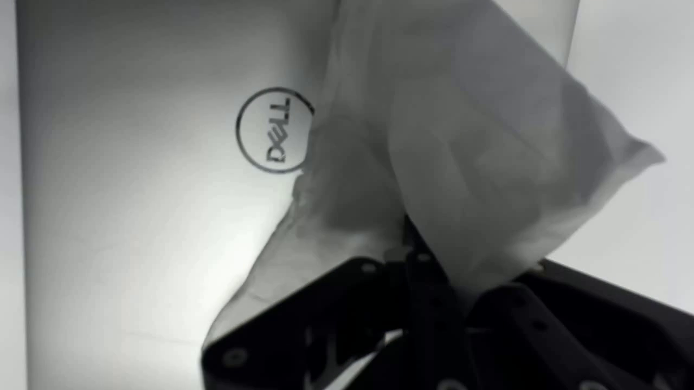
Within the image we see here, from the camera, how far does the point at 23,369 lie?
218 millimetres

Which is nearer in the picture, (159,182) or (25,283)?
(159,182)

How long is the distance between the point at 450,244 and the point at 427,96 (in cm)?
4.9

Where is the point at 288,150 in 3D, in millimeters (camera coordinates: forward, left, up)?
(178, 28, 21)

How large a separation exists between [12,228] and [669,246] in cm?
32.2

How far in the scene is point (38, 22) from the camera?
0.573ft

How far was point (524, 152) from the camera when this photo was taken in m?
0.115

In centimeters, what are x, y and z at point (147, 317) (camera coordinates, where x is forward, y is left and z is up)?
(19.6, 10.0, -6.0)

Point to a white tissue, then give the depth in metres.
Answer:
(488, 151), 0.119 metres

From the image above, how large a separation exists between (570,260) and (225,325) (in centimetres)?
16.8

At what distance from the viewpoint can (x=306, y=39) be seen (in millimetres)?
168

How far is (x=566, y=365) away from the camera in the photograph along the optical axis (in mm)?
74

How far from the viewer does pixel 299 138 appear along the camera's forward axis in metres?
0.176

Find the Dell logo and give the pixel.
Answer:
[276, 129]

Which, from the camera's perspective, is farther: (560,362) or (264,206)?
(264,206)

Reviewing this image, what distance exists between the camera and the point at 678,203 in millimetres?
183

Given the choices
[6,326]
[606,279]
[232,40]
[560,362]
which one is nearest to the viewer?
[560,362]

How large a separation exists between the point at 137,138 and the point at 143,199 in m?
0.028

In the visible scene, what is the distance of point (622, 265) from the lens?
0.623ft

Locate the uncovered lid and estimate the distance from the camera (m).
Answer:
[136,217], 0.187 m
